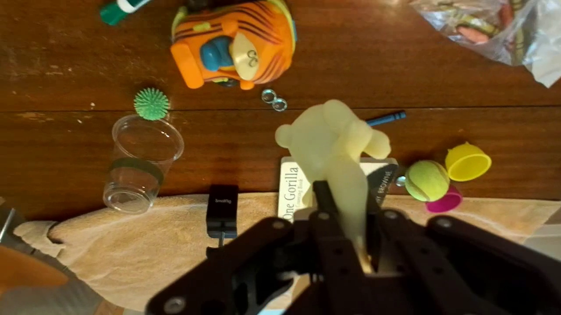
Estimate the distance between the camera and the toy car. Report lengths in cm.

28.7 centimeters.

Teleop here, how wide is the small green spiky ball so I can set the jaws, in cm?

3.8 centimeters.

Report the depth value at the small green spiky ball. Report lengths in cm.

38.0 centimeters.

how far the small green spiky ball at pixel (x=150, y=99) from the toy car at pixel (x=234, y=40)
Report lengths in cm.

15.0 centimeters.

